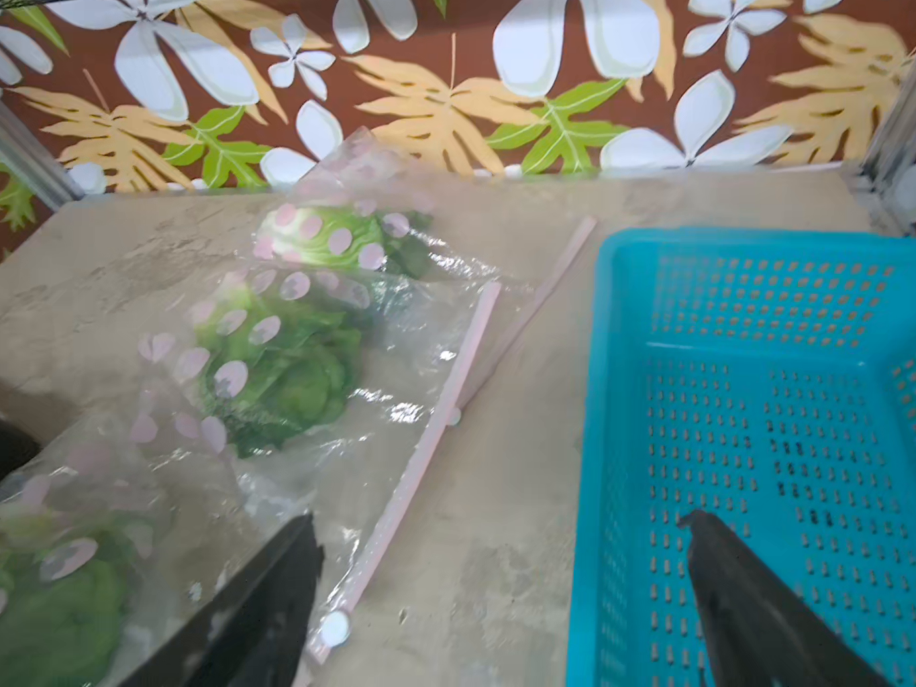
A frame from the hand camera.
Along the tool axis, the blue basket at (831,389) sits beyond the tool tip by 0.234 m.
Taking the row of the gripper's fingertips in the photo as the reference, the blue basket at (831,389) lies above it.
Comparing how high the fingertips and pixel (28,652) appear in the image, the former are higher.
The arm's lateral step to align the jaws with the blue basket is 0.269 m right.
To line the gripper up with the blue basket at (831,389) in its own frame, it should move 0.269 m right and 0.149 m down.
